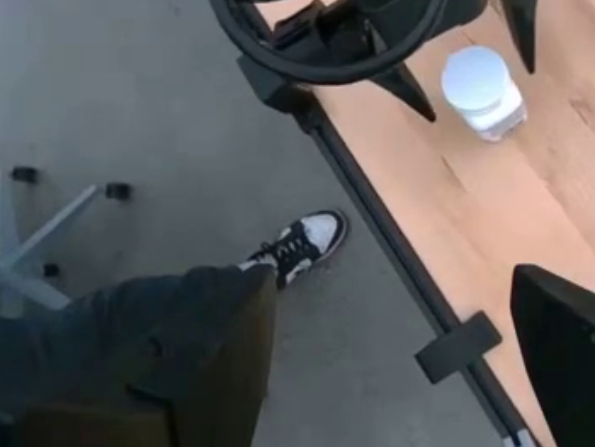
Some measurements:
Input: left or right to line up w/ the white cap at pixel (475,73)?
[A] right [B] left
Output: A
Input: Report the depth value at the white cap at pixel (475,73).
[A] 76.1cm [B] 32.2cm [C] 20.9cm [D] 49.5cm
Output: B
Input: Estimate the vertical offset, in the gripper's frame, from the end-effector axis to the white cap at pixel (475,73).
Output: 0.6cm up
